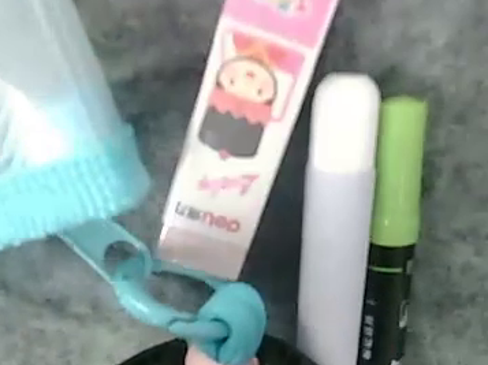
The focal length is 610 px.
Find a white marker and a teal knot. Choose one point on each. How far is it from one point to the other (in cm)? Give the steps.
White marker: pixel (341, 177), depth ≈ 10.7 cm
Teal knot: pixel (235, 306), depth ≈ 11.0 cm
Offset in the image plane ≈ 2.9 cm
Depth offset = 11.0 - 10.7 = 0.3 cm
Straight-line distance = √(offset in the image plane² + depth offset²) = √(2.9² + 0.3²) = 2.9 cm
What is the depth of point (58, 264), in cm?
12.6
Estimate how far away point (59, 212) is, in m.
0.093
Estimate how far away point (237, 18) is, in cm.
9.6
